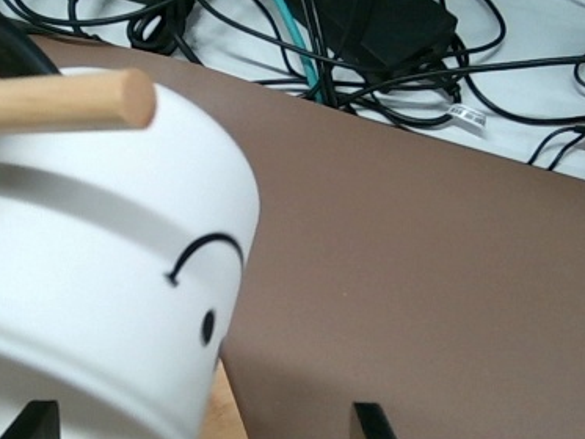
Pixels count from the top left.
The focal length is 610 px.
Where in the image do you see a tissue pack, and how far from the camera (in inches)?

I don't see the tissue pack anywhere in the frame.

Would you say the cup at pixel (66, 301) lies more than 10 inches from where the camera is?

No.

